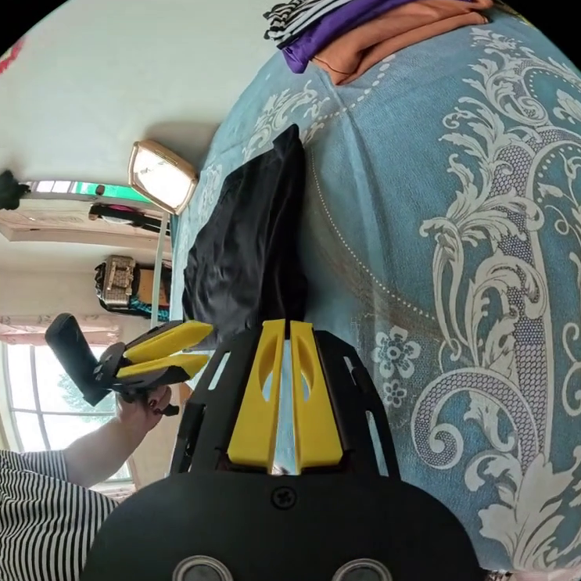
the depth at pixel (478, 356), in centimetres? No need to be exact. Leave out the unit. 12
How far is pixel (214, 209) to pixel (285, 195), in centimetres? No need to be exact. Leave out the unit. 44
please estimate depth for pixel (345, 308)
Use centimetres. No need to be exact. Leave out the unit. 23
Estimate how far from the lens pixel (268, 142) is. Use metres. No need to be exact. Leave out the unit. 0.46
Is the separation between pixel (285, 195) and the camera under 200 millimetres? No.
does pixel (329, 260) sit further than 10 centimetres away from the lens Yes.
